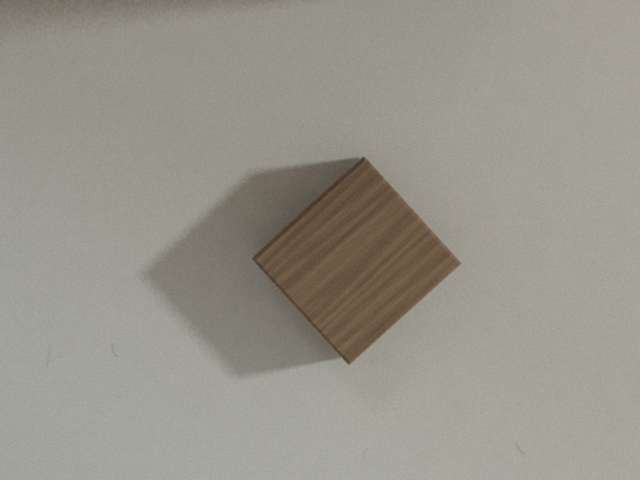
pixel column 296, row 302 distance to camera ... 52.8 centimetres
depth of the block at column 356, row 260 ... 52.7 centimetres
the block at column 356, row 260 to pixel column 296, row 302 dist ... 2.2 centimetres
